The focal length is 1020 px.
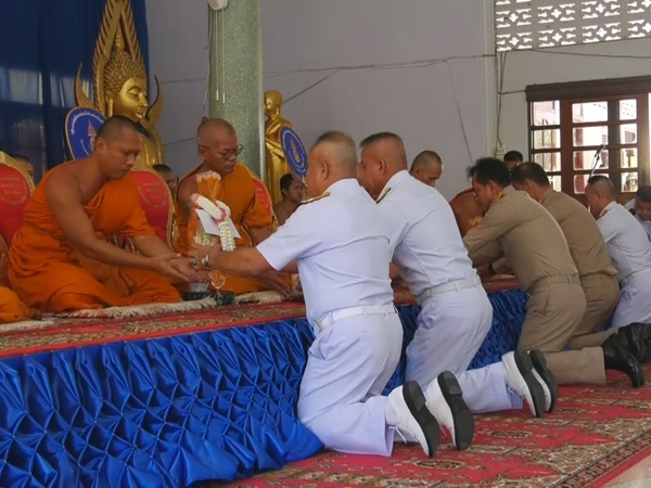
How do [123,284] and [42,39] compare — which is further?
[42,39]

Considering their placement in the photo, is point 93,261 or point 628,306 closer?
point 93,261

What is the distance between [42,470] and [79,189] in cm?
199

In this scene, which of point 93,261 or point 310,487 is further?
point 93,261

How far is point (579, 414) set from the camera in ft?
13.9

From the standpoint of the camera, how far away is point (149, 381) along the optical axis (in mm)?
3154

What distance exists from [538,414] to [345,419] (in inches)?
40.8

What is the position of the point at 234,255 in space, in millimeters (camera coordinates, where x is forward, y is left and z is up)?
(3612, 321, -40)

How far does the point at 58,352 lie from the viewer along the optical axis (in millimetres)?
2914

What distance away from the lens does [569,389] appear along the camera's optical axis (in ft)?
16.3

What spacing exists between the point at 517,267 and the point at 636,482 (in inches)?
86.0

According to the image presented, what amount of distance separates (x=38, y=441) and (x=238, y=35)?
445 centimetres

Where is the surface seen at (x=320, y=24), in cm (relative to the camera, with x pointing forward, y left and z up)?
(1091, 5, 235)

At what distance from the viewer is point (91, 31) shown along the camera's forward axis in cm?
1028

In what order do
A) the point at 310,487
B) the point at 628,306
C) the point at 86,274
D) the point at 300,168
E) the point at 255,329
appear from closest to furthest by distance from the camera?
1. the point at 310,487
2. the point at 255,329
3. the point at 86,274
4. the point at 628,306
5. the point at 300,168

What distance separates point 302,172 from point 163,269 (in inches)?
223

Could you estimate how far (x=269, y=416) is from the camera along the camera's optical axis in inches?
137

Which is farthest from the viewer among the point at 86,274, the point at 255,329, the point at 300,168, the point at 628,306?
the point at 300,168

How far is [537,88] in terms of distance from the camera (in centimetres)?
989

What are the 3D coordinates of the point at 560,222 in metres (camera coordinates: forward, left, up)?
(5.87, -1.35, 0.12)

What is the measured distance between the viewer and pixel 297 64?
1106cm

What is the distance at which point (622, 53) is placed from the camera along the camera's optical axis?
957cm

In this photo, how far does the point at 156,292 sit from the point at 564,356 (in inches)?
79.6
